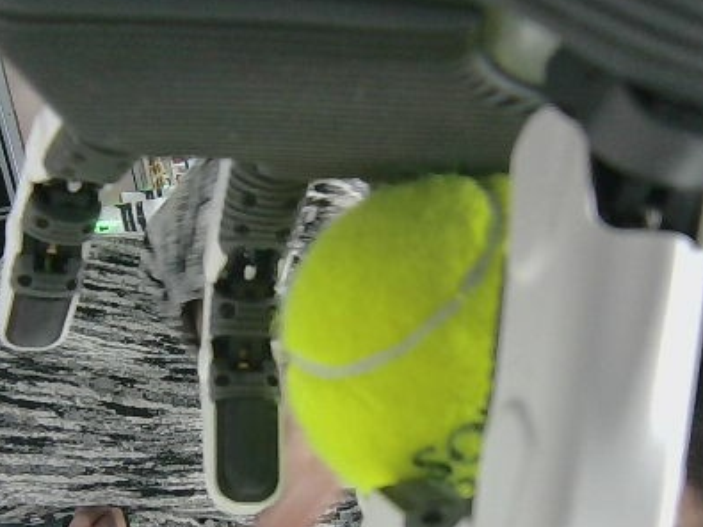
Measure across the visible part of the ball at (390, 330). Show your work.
Physical size ≈ 4.2 cm
Edge pixels: (382, 486), (399, 184)
Size in pixels = √((399 - 382)² + (486 - 184)²) = 302 px
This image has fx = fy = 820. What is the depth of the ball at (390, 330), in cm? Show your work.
Distance from the camera = focal length × physical size / size in pixels = 820 × 4.2 / 302 = 11.4 cm
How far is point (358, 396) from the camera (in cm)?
11.2
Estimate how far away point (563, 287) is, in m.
0.074
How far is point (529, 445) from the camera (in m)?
0.076
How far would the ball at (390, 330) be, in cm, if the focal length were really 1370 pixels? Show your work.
Distance from the camera = focal length × physical size / size in pixels = 1370 × 4.2 / 302 = 19.1 cm
